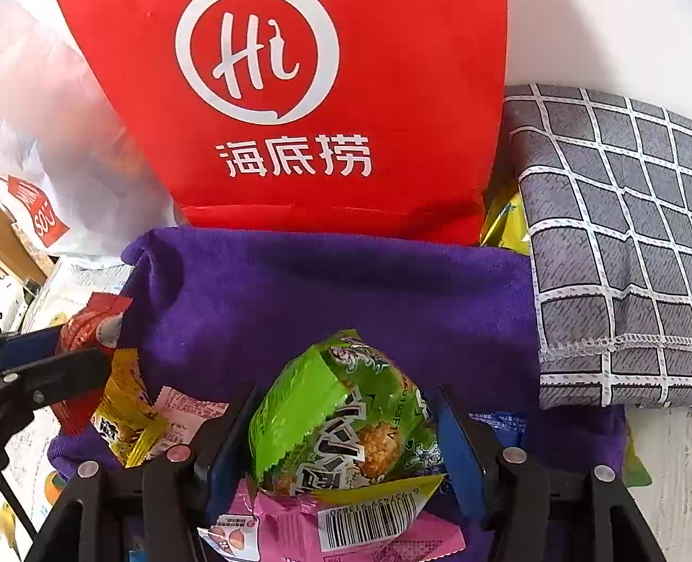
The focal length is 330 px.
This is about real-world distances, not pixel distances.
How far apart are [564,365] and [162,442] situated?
218 mm

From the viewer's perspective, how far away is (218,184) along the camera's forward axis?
20.7 cm

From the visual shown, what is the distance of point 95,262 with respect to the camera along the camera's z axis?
28.9cm

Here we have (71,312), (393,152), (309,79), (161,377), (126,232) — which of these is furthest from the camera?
(71,312)

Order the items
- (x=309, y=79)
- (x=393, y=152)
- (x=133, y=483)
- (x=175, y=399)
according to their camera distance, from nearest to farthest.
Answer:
1. (x=133, y=483)
2. (x=309, y=79)
3. (x=393, y=152)
4. (x=175, y=399)

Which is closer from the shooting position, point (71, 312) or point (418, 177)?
point (418, 177)

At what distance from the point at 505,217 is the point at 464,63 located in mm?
111

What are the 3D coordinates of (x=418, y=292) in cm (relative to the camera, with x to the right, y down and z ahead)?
(4.5, 0.7, 20.1)

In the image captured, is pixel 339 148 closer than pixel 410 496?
No

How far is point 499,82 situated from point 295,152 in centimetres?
11.1

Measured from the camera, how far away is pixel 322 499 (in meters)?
0.089

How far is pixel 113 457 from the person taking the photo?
16.1cm

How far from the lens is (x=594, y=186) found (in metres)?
0.158

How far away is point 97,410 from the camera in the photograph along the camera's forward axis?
146 millimetres

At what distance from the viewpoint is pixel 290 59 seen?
12.2cm

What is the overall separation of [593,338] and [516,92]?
19.1 cm

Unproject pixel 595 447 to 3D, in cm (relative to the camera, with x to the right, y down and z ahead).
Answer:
(12.0, 7.6, 10.7)

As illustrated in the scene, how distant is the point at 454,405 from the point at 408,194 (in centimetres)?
12.2

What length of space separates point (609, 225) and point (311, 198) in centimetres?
18.3

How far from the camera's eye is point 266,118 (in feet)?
0.504

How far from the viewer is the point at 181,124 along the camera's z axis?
0.164 meters

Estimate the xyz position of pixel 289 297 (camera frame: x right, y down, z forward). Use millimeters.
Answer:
(-38, 11, 221)
